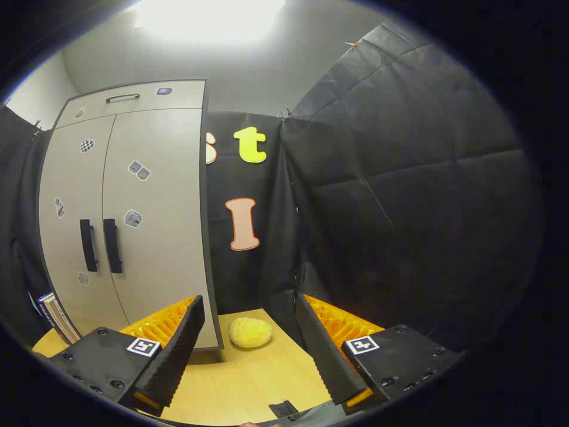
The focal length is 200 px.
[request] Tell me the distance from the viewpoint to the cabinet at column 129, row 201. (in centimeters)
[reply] 32.7 centimeters.
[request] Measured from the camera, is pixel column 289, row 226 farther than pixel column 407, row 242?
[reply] Yes.
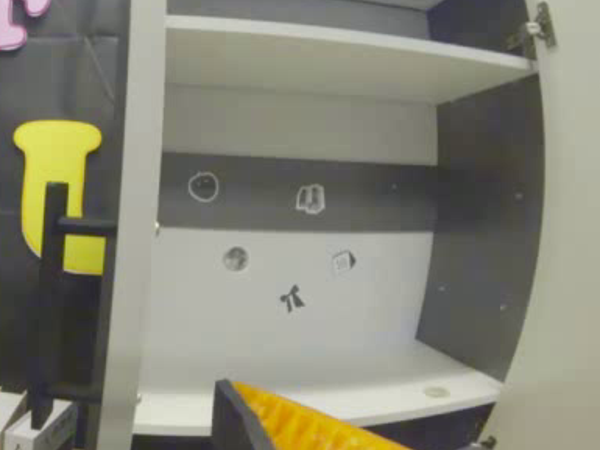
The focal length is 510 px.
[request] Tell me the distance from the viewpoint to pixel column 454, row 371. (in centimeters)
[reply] 70.5 centimeters.
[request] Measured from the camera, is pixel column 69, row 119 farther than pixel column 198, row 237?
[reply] Yes.
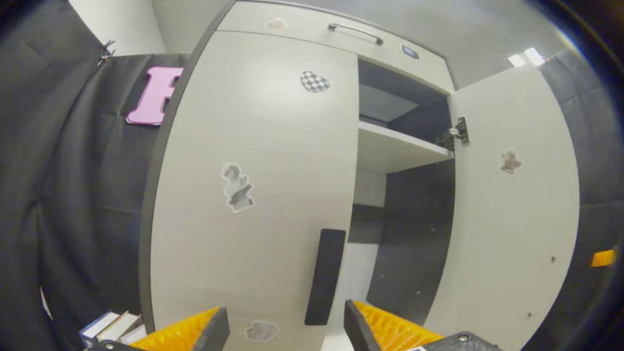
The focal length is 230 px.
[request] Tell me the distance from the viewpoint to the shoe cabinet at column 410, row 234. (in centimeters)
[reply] 55.2 centimeters.
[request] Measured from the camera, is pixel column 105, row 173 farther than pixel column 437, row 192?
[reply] Yes.
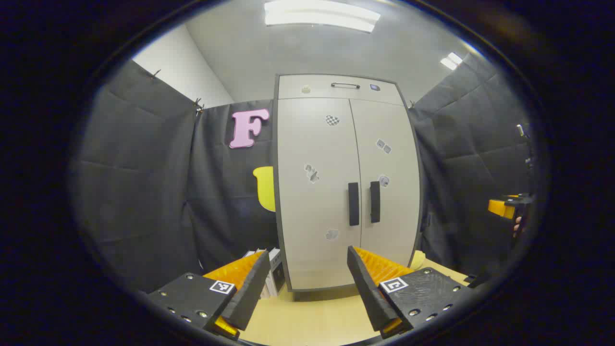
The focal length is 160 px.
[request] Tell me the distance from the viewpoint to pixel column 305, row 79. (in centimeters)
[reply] 52.4 centimeters.
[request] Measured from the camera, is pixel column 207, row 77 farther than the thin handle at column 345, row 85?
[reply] Yes.
